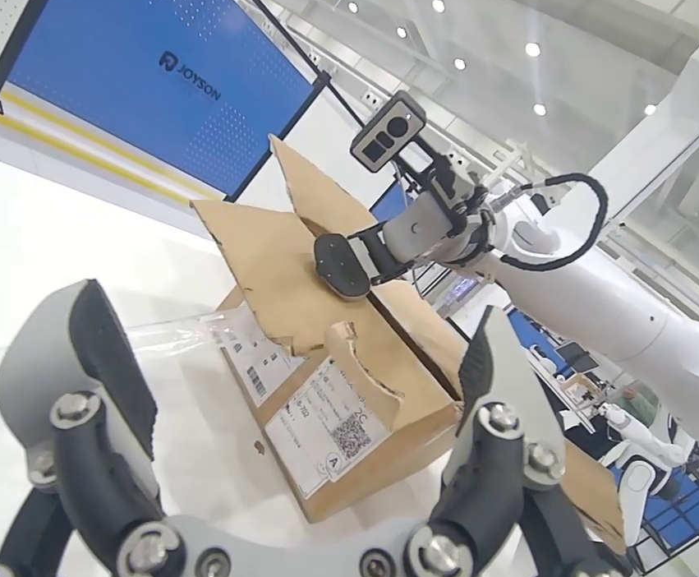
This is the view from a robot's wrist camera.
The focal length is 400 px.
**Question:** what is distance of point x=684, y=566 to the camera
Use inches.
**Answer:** 162.4 inches

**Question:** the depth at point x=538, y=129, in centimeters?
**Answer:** 667.7 centimeters

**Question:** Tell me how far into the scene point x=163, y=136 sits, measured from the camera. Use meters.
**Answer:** 2.130 meters

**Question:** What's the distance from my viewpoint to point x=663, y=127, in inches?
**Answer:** 180.6 inches

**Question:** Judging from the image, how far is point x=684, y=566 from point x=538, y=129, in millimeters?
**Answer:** 6050 millimeters

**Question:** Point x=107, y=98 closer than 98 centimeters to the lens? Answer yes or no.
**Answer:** no

